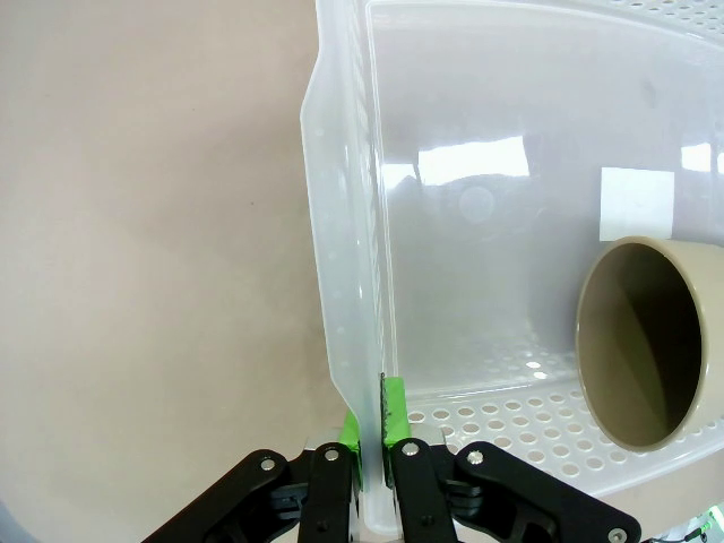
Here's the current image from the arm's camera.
Out of the spot at pixel (x=556, y=260) and the spot at pixel (x=319, y=421), which is closer in? Answer: The spot at pixel (x=556, y=260).
Is the spot at pixel (x=515, y=373) nearer to the camera than the spot at pixel (x=151, y=94), or the other way round? Answer: The spot at pixel (x=151, y=94).
How far does the spot at pixel (x=648, y=361) lie from the point of view of this shot? Answer: 0.166 m.
What's the z-distance of the spot at pixel (x=122, y=214) from the camera? Answer: 0.179 m.
From where this photo was taken, how far away is the spot at pixel (x=502, y=57)? Answer: 0.153 m.
Estimate the distance that separates the spot at pixel (x=151, y=94) and the spot at pixel (x=515, y=373). Answer: 0.223 m.
Give me the direct distance from the spot at pixel (x=556, y=260) to the spot at pixel (x=319, y=421). Answer: 0.144 m.
